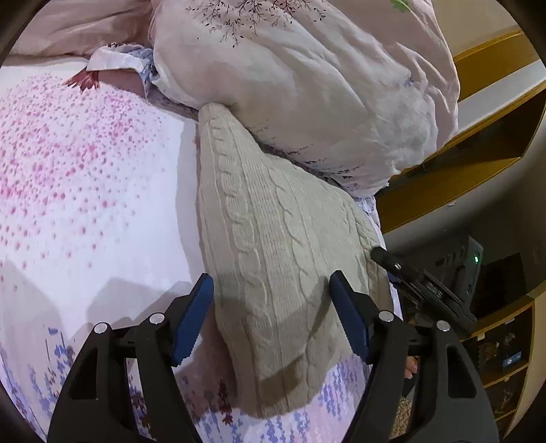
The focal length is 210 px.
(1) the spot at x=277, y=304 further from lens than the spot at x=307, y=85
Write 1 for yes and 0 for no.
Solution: 0
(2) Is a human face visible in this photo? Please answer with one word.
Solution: No
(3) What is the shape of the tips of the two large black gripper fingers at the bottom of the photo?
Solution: Blocky with rounded edges
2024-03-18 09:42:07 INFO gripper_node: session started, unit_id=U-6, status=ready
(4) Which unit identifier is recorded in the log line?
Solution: U-6
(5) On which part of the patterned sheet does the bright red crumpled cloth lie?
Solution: The crumpled cloth lying on the patterned sheet is greyish beige, not bright red.
